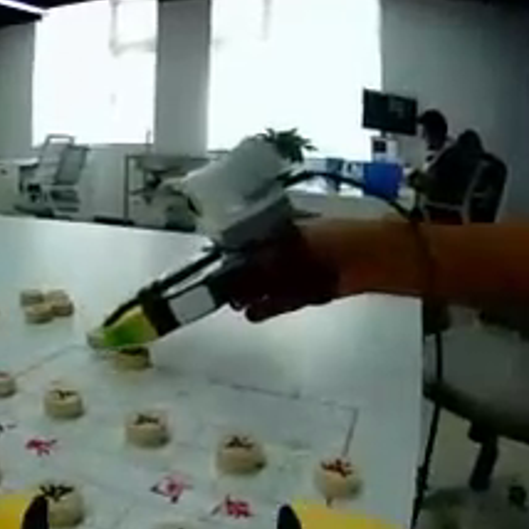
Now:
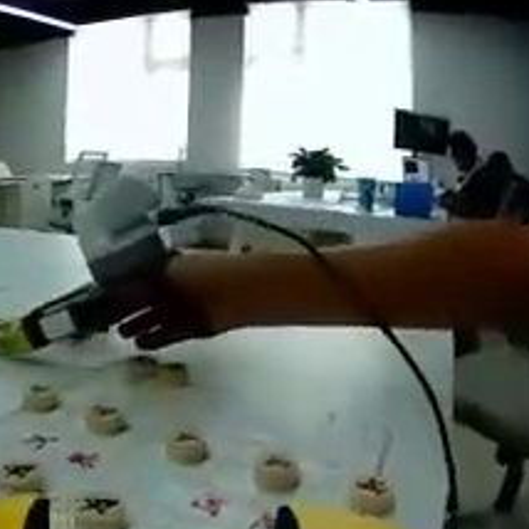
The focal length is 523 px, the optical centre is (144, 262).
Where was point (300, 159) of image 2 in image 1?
[267, 139]
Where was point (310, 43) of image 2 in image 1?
[277, 23]
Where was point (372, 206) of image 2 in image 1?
[339, 186]
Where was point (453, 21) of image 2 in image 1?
[423, 2]
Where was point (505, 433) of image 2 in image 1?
[478, 411]
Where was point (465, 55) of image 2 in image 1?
[435, 36]
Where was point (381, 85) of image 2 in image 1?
[350, 65]
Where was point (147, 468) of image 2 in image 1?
[105, 453]
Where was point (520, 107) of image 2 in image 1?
[490, 88]
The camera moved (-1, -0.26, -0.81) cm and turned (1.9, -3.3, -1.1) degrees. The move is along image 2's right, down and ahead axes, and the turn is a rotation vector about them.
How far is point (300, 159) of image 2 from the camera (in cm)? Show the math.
In image 1: (267, 139)
Lens distortion: too large to triangulate
Depth ≈ 321.1 cm
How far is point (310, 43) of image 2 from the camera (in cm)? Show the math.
In image 1: (277, 23)
Lens distortion: too large to triangulate
Depth ≈ 443.1 cm
